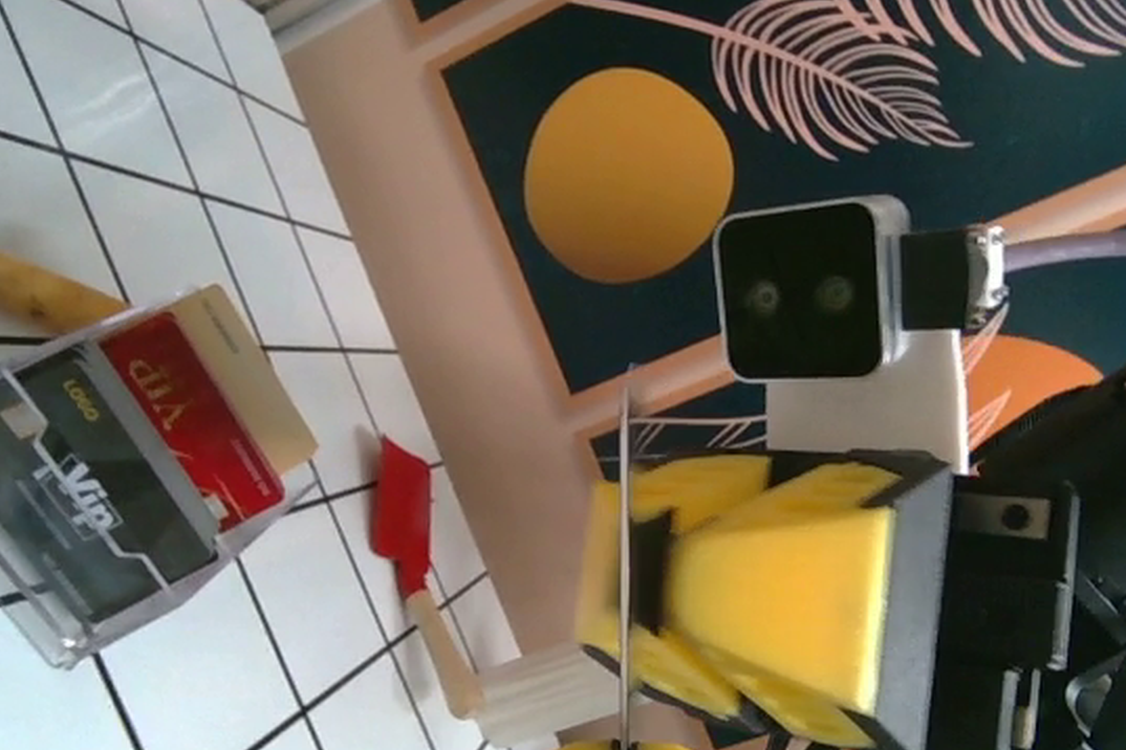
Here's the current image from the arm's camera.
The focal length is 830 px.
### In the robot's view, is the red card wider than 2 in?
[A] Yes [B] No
B

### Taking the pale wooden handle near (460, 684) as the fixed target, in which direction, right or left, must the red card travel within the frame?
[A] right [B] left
A

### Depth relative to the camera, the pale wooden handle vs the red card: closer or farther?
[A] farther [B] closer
A

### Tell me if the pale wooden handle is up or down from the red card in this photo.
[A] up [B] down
B

